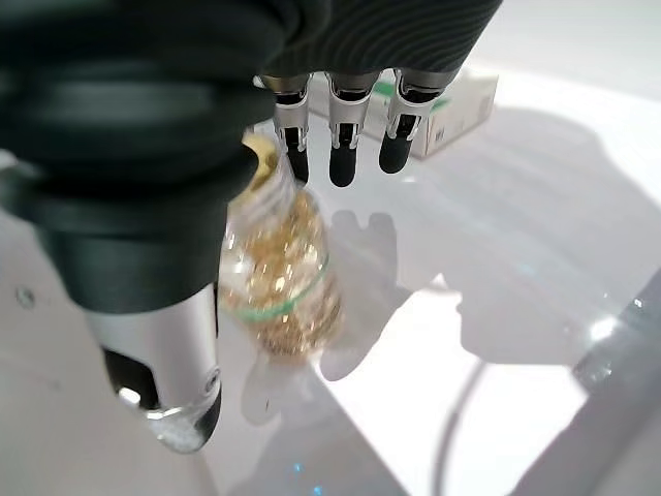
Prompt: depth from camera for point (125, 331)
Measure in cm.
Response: Around 6.2 cm.

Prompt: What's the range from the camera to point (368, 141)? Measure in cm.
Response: I'd say 24.3 cm.

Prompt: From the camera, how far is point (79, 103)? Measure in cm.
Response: Roughly 4.0 cm.

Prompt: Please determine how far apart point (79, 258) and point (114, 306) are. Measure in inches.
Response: About 0.4 in apart.

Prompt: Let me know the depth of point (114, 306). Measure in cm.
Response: 5.9 cm or so.

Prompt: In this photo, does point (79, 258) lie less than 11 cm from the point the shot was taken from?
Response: Yes

